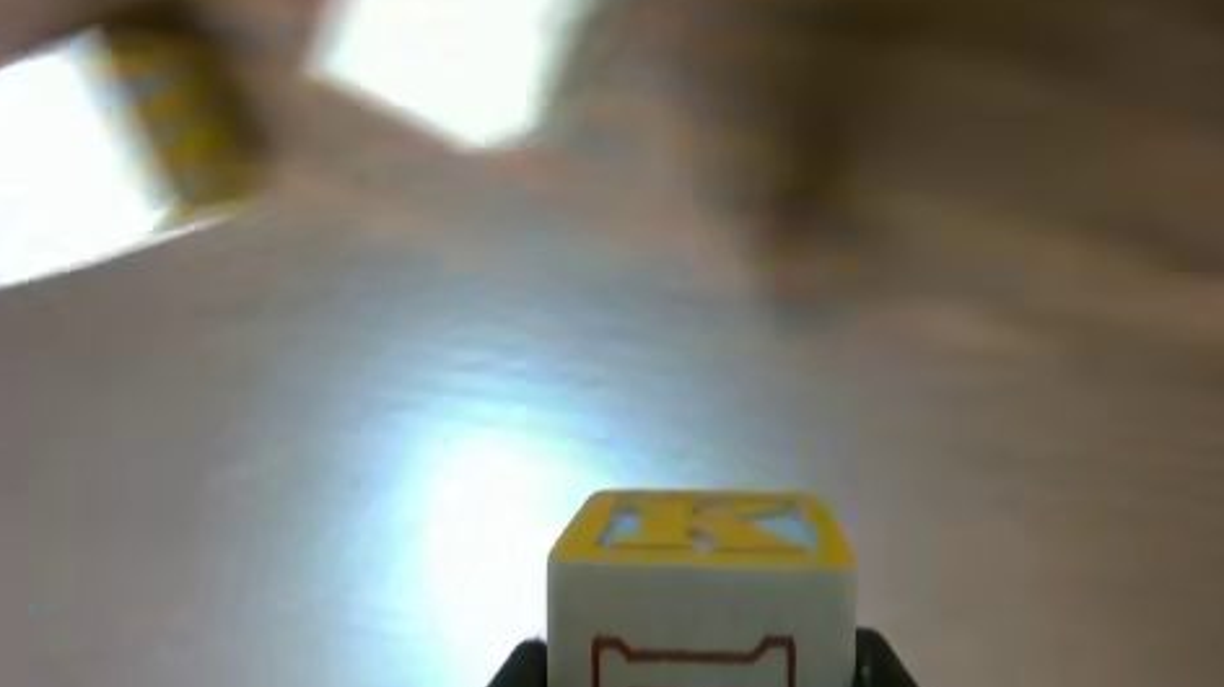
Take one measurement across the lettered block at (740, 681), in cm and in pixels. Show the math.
True size ≈ 2.8 cm
Edge pixels: (548, 681), (849, 681)
Apparent size = 849 − 548 = 301 px
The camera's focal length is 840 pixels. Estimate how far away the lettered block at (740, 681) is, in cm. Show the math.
Depth = focal length × true size ÷ apparent size = 840 × 2.8 ÷ 301 = 7.8 cm
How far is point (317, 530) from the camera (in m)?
0.18
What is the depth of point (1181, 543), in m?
0.18
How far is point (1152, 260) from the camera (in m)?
0.16
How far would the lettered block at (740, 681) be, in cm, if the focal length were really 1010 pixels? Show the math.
Depth = focal length × true size ÷ apparent size = 1010 × 2.8 ÷ 301 = 9.4 cm
